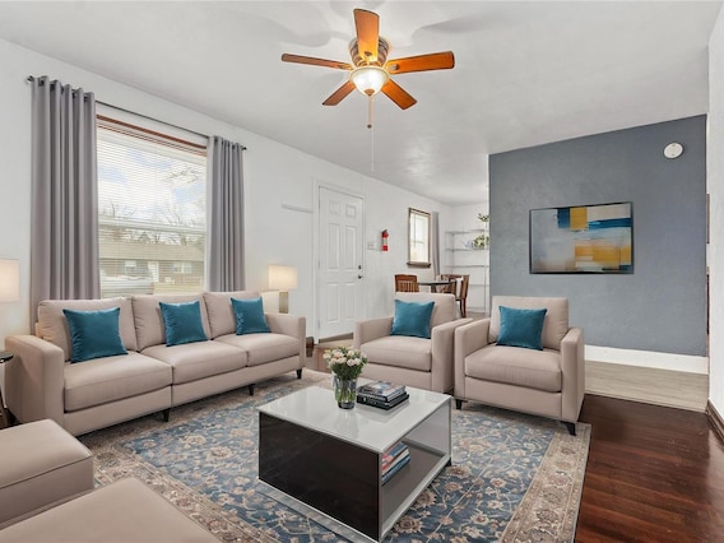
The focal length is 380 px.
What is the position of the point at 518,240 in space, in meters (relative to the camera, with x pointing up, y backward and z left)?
(0.43, -5.14, -2.14)

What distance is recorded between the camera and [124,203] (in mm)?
3668

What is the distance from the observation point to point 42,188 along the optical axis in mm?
3077

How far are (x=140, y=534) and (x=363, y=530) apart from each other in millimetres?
894

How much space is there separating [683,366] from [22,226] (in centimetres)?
625

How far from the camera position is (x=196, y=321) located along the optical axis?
3.39 meters

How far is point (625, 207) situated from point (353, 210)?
379 centimetres

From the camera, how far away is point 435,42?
2.77 m

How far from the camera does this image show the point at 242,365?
3230 millimetres

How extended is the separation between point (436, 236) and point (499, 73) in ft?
19.2

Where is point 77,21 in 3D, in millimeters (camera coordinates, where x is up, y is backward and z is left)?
(1705, -2715, 1930)

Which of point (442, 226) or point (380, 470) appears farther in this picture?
point (442, 226)

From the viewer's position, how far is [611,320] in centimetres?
446

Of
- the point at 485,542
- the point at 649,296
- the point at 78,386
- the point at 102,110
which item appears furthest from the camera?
the point at 649,296

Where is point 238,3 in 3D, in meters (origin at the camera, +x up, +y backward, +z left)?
(1.69, -2.46, 0.77)

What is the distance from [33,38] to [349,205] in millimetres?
4064

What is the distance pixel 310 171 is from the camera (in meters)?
5.50

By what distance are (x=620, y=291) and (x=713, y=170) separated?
1975 mm

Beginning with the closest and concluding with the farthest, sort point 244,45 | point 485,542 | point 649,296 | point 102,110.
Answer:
point 485,542 → point 244,45 → point 102,110 → point 649,296

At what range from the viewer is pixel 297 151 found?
5306 millimetres

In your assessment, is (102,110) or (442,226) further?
(442,226)

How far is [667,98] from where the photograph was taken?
3.57m

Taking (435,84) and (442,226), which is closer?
(435,84)
